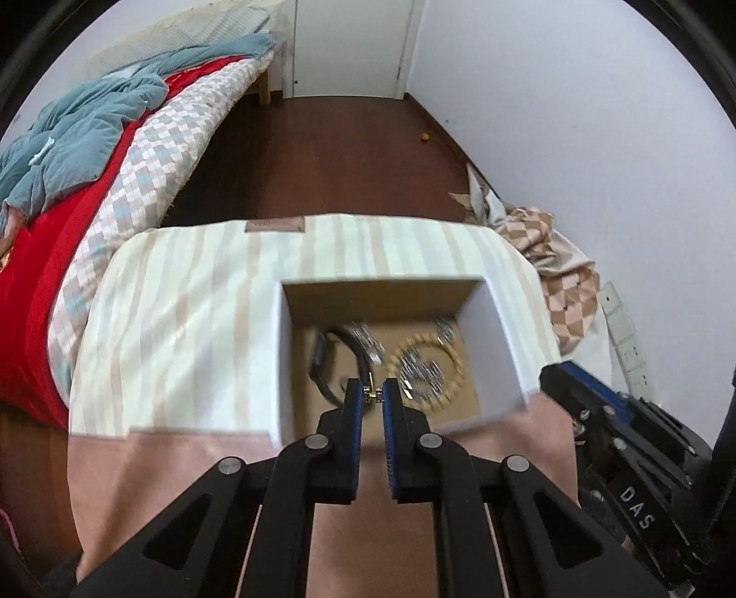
(1) What's the as-the-crow-flies distance from the spot at pixel (513, 276) to the cardboard box at (506, 350)?
Solution: My estimate is 15.9 centimeters.
(2) What depth would a depth sensor at the camera report for the cardboard box at (506, 350)?
Solution: Depth: 20.4 centimeters.
(3) What's the camera depth reading for the spot at pixel (438, 77)?
Solution: 125.6 centimeters.
(4) 40 centimeters — is the spot at pixel (461, 414) closer than that to the camera?
Solution: yes
(5) closer one? the spot at pixel (434, 171) / the spot at pixel (513, 276)
Solution: The spot at pixel (513, 276).
